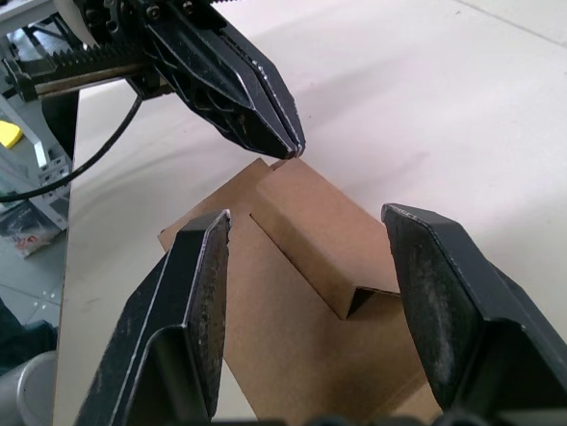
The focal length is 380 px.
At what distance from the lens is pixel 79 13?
14.8 cm

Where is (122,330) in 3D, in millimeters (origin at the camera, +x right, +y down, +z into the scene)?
(-26, 19, 60)

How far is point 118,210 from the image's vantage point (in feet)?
0.889

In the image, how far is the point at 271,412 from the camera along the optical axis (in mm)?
95

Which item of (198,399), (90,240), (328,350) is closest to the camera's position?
(198,399)

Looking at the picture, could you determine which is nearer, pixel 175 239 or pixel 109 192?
pixel 175 239

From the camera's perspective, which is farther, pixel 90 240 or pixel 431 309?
pixel 90 240

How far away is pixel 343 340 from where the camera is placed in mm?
97

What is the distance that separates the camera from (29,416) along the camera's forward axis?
0.286 m

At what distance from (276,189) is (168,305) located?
7.5 centimetres

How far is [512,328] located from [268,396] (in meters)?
0.064

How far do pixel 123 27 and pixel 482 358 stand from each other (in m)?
0.151

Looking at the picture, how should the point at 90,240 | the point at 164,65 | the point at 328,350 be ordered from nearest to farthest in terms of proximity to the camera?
the point at 328,350 → the point at 164,65 → the point at 90,240

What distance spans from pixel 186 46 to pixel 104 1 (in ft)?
0.163

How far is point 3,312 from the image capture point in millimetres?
825

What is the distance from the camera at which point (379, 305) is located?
0.099m

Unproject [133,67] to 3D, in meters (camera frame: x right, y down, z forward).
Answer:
(-0.057, -0.055, 0.140)

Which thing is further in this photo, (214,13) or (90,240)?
(90,240)

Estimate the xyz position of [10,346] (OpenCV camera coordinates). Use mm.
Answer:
(-633, 309, 849)

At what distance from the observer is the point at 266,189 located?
131 millimetres

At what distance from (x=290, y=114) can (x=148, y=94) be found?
75 millimetres

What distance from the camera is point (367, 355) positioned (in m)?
0.093

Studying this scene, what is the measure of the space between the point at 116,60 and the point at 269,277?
97 mm
